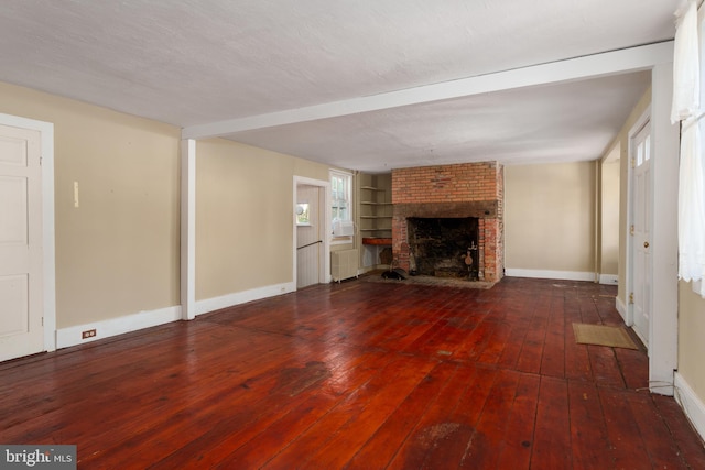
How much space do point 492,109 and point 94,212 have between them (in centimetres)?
437

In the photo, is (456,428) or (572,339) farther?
(572,339)

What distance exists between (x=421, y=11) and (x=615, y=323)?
423 centimetres

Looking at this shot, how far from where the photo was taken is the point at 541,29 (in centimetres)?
239

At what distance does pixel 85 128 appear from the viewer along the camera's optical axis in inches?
149

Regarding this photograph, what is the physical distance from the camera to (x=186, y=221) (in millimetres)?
4719

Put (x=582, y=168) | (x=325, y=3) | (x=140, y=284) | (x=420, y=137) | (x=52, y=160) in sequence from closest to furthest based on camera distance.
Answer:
(x=325, y=3) < (x=52, y=160) < (x=140, y=284) < (x=420, y=137) < (x=582, y=168)

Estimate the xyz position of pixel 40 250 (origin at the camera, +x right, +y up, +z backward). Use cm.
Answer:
(-292, -14, -348)

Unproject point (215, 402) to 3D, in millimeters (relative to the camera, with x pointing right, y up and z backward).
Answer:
(-925, -1129, -2504)

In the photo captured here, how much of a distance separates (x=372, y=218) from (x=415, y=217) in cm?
161

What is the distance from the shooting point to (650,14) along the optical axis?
2.23m

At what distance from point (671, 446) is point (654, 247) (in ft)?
4.25

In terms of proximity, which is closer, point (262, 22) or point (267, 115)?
point (262, 22)

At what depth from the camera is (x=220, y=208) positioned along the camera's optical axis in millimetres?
5301

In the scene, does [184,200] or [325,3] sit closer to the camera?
[325,3]

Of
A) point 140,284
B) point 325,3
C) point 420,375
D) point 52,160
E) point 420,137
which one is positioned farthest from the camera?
point 420,137

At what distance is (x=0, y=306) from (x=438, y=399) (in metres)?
3.78

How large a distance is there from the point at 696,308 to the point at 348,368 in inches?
93.0

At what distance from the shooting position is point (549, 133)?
5133mm

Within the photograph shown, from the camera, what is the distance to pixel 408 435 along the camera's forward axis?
82.2 inches

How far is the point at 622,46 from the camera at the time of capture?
2637mm

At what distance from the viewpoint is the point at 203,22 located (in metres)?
2.28

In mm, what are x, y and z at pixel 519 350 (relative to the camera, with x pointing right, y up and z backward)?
(1564, -1084, -3480)
